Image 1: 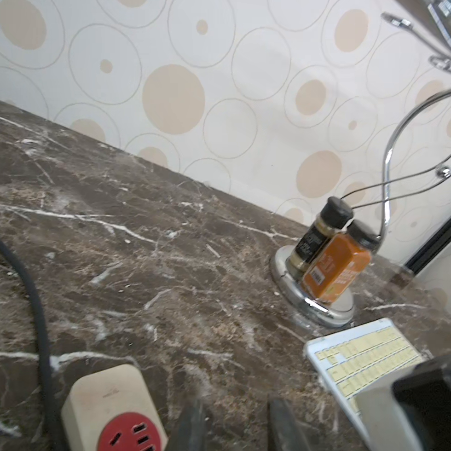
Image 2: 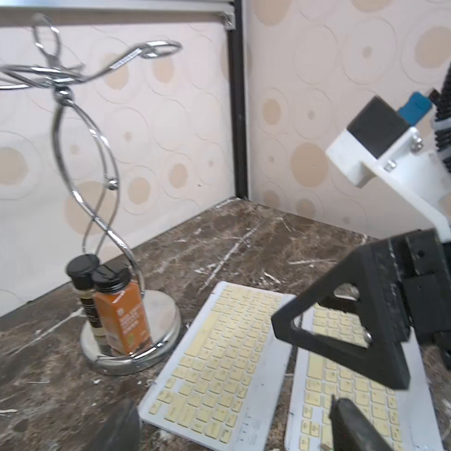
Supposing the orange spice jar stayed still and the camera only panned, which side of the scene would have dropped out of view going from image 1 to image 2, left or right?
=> left
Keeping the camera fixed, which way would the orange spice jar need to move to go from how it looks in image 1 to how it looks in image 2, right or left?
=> left
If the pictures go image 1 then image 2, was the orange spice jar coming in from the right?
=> yes
